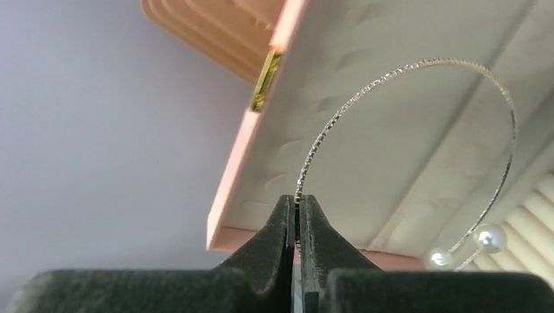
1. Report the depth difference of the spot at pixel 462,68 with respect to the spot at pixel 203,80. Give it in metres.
About -0.344 m
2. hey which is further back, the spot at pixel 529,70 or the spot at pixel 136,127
The spot at pixel 136,127
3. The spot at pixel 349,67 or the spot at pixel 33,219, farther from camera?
The spot at pixel 33,219
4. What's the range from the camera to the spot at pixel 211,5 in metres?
About 0.272 m
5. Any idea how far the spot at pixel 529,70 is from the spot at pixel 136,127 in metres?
About 0.469 m
